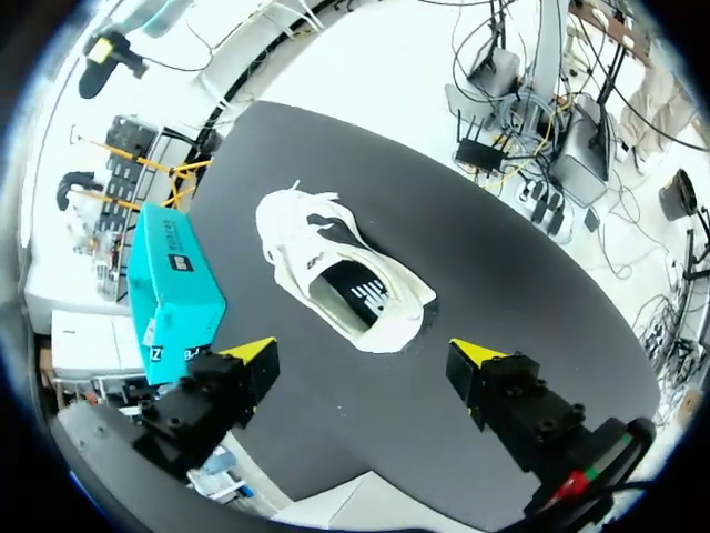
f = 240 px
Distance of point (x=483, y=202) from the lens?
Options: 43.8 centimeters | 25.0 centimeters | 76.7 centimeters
25.0 centimeters
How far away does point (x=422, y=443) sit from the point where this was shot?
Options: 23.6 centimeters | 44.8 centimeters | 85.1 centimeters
23.6 centimeters
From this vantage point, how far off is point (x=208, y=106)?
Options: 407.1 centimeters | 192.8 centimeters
192.8 centimeters
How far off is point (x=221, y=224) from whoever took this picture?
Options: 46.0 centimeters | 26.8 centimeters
46.0 centimeters
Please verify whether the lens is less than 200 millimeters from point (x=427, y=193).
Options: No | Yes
No
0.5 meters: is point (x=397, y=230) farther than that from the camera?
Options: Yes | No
No
